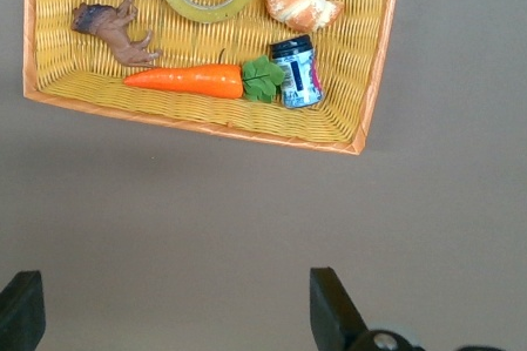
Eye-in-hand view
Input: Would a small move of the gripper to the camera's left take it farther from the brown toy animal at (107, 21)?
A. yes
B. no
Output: B. no
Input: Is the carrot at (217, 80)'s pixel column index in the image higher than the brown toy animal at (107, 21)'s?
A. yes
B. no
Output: A. yes
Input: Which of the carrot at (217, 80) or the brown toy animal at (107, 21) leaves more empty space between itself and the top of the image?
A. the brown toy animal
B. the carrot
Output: B. the carrot
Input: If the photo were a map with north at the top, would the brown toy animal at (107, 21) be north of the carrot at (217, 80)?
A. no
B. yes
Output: B. yes
